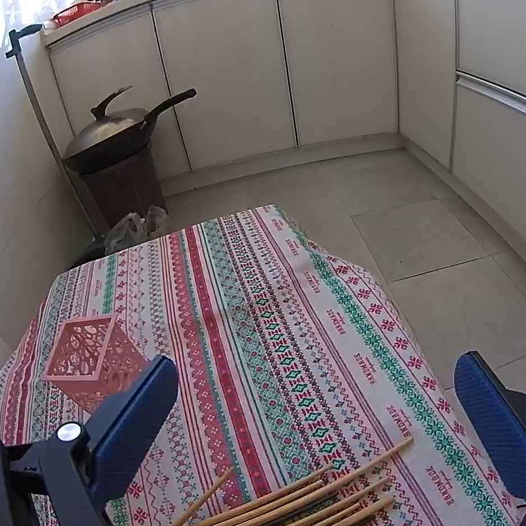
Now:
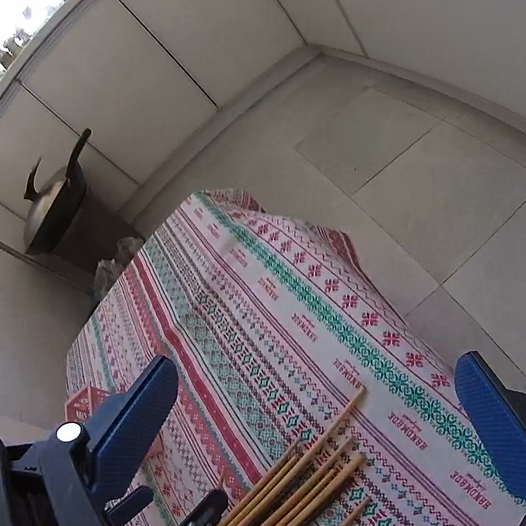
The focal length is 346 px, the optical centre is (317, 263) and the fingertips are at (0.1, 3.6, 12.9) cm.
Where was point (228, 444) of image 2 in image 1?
[240, 446]
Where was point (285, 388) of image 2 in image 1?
[329, 415]
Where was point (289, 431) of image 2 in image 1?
[320, 455]
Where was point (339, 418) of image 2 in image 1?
[379, 459]
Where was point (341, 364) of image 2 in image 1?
[395, 411]
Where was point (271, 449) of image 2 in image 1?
[292, 467]
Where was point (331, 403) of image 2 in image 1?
[374, 442]
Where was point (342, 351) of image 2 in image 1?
[398, 401]
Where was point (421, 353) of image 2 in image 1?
[463, 426]
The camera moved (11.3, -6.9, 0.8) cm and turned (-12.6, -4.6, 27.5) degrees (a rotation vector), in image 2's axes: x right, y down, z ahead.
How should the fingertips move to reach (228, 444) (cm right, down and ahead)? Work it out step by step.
Match in image 1: (240, 446)
Lens distortion: too large to triangulate
Depth by eye ≈ 30.7 cm
Right of the camera ≈ -9.0 cm
Down from the camera ≈ 18.3 cm
Offset = (right, down, depth) - fingertips = (-9.0, 18.3, 30.7) - (0.1, 3.6, 12.9) = (-9.1, 14.7, 17.8) cm
Between the fingers? no
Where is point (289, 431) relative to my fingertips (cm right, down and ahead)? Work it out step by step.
Match in image 1: (320, 455)
Lens distortion: too large to triangulate
Depth by eye ≈ 28.5 cm
Right of the camera ≈ -2.5 cm
Down from the camera ≈ 15.1 cm
Offset = (right, down, depth) - fingertips = (-2.5, 15.1, 28.5) - (0.1, 3.6, 12.9) = (-2.6, 11.5, 15.6) cm
Between the fingers? no
